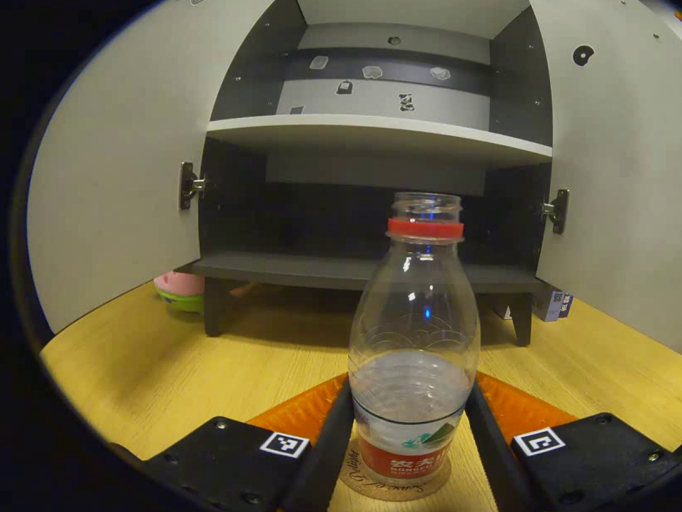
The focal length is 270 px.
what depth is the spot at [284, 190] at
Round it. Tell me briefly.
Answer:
Depth: 55 centimeters.
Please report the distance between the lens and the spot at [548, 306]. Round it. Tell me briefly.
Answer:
37 centimeters.
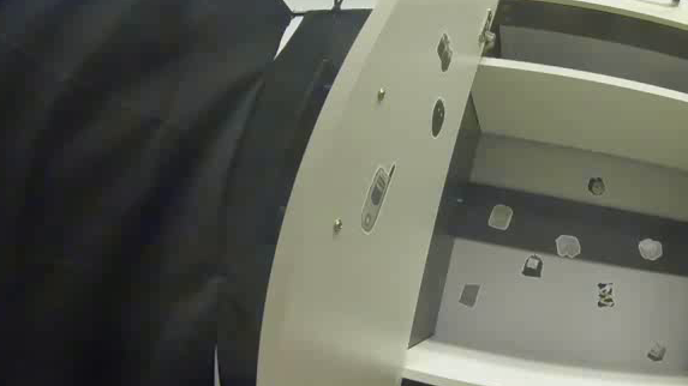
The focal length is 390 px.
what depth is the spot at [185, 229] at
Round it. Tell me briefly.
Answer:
Depth: 90 centimeters.
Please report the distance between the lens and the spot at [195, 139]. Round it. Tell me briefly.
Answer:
92 centimeters.
